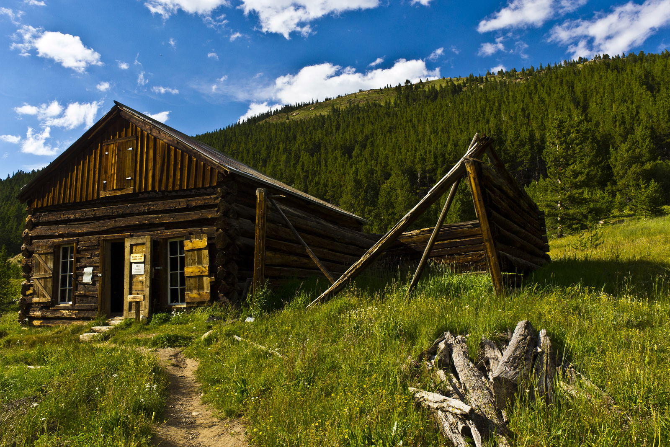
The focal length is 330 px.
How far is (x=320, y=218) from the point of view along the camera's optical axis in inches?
504

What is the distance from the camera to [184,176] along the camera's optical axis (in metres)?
9.66

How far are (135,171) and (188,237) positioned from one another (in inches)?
123

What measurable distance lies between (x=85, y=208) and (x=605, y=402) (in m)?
13.4

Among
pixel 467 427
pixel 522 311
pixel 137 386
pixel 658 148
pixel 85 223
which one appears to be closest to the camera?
pixel 467 427

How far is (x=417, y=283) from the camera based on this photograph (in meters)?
6.43

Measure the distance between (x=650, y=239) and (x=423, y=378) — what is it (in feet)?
46.7

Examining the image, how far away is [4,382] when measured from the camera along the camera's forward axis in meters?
3.88

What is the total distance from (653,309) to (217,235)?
8614 millimetres

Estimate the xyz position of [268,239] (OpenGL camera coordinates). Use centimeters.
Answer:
(-182, -42, -901)

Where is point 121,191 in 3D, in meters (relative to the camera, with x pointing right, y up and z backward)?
(-6.71, 1.01, -10.39)

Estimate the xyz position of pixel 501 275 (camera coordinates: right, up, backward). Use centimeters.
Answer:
(289, -89, -573)

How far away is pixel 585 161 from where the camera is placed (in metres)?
32.6

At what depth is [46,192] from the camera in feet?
37.3

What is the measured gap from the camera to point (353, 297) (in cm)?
620

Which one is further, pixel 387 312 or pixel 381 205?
pixel 381 205

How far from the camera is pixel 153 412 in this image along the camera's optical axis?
342cm

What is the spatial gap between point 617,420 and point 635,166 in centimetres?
5354

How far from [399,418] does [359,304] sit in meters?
3.13

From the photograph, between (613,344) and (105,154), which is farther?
(105,154)

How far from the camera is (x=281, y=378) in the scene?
3.77 meters

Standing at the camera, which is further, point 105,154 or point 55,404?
point 105,154

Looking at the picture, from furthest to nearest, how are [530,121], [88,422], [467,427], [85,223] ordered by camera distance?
[530,121] > [85,223] > [88,422] > [467,427]
